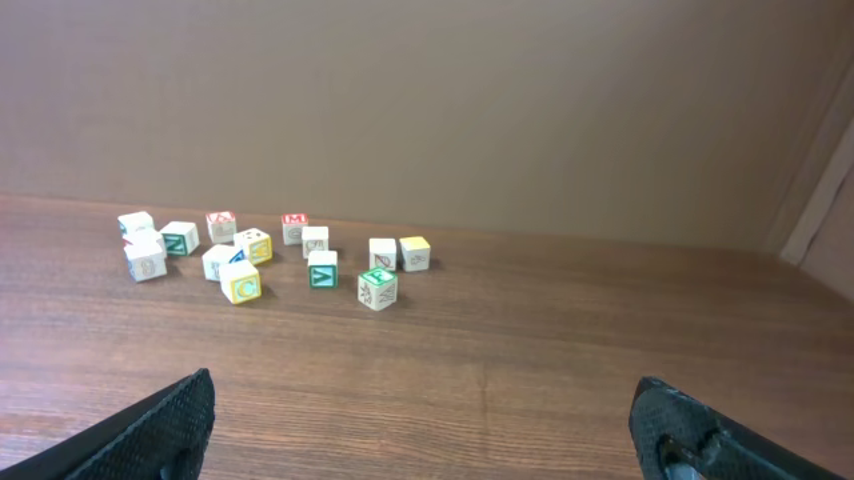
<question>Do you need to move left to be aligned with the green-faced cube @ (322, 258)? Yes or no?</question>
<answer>yes</answer>
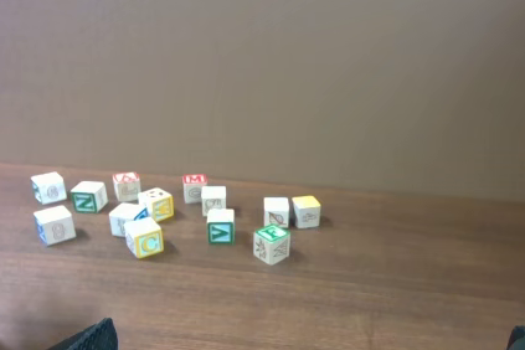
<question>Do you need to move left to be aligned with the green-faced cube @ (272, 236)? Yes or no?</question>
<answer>yes</answer>
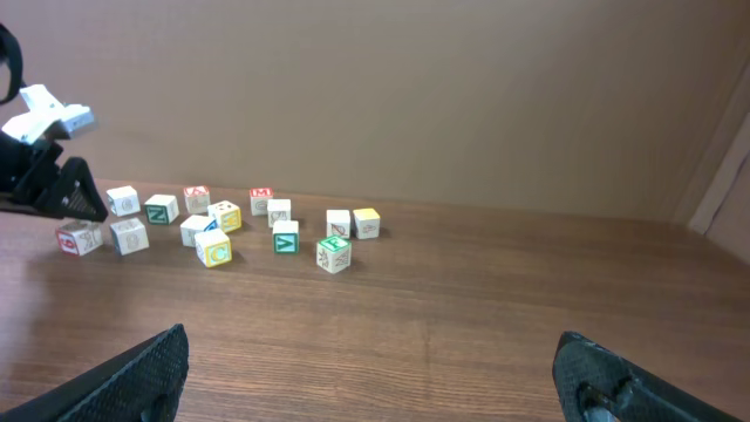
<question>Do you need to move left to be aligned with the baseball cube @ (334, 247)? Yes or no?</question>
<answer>yes</answer>
